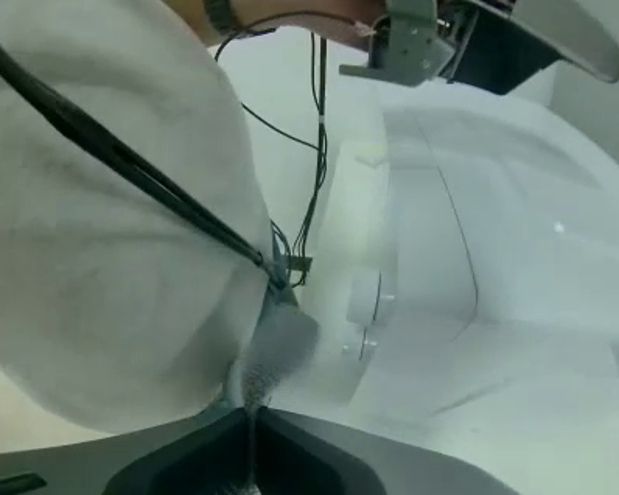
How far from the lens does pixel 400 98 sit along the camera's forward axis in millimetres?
817

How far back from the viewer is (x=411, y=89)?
0.778 m

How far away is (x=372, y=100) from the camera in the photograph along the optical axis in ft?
2.802

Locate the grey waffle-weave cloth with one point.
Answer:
(277, 344)

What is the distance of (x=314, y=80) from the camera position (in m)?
0.835

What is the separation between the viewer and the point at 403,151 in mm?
690

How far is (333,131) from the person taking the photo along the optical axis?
0.947 meters
